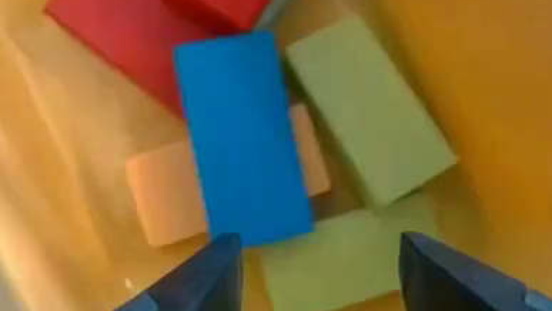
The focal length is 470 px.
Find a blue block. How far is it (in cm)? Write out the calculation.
Pixel: (227, 67)
Endpoints: (222, 39), (265, 243)
Size in pixels = √((265 - 222)² + (243 - 39)²) = 208 px
True size ≈ 6.4 cm
Distance = focal length · true size / size in pixels = 470 · 6.4 / 208 = 14.5 cm
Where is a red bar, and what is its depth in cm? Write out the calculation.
Pixel: (107, 6)
Endpoints: (112, 63), (162, 0)
Size in pixels = √((162 - 112)² + (63 - 0)²) = 80 px
True size ≈ 2.6 cm
Distance = focal length · true size / size in pixels = 470 · 2.6 / 80 = 15.3 cm
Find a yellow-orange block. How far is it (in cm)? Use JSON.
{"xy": [161, 170], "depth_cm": 14.5}
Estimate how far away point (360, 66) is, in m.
0.16
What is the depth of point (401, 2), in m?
0.15
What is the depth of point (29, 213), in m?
0.15
